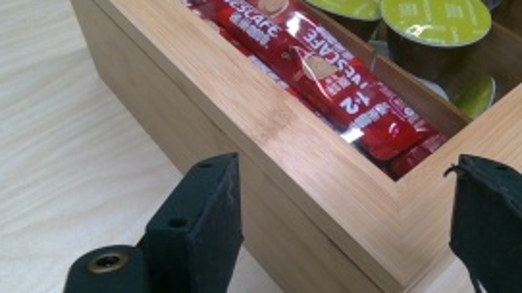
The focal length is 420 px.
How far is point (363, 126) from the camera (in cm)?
16.2
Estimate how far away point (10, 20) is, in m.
0.30
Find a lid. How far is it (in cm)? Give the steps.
Pixel: (434, 12)
Endpoints: (382, 14), (490, 14)
Size in the image = 490 - 382 = 108 px
Actual size ≈ 5.2 cm
Distance = focal length · actual size / size in the image = 420 · 5.2 / 108 = 20.2 cm
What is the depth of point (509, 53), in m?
0.21
